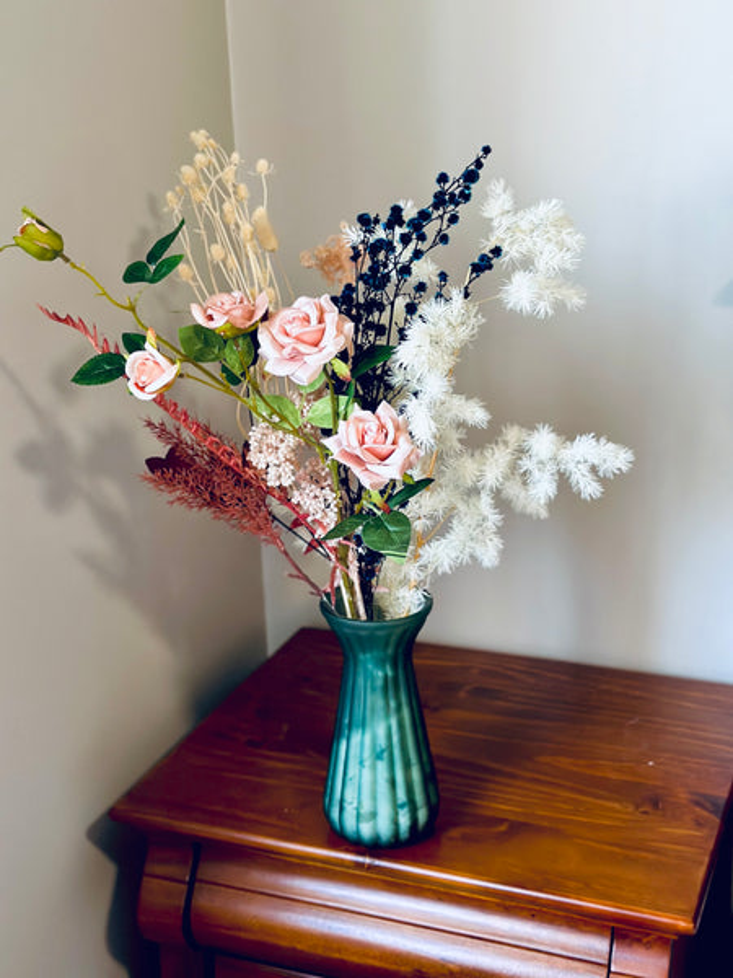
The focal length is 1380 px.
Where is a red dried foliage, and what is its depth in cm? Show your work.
Pixel: (209, 483)
Opposite edges: (145, 422), (277, 535)
Apparent size = sqrt((277 - 145)^2 + (535 - 422)^2) = 174 px
Real size ≈ 16.1 cm
Distance from the camera = focal length * real size / apparent size = 1380 * 16.1 / 174 = 127.7 cm
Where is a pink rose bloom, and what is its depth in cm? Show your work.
Pixel: (373, 445)
Opposite edges: (336, 432), (416, 462)
Apparent size = sqrt((416 - 336)^2 + (462 - 432)^2) = 85 px
Real size ≈ 7.2 cm
Distance from the camera = focal length * real size / apparent size = 1380 * 7.2 / 85 = 116.9 cm
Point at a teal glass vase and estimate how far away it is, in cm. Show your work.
Pixel: (380, 737)
Opposite edges: (377, 623), (383, 845)
Apparent size = sqrt((383 - 377)^2 + (845 - 623)^2) = 222 px
Real size ≈ 21.4 cm
Distance from the camera = focal length * real size / apparent size = 1380 * 21.4 / 222 = 133.0 cm
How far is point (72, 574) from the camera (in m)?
1.44
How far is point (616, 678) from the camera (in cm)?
168.4
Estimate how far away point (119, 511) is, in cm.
151.4
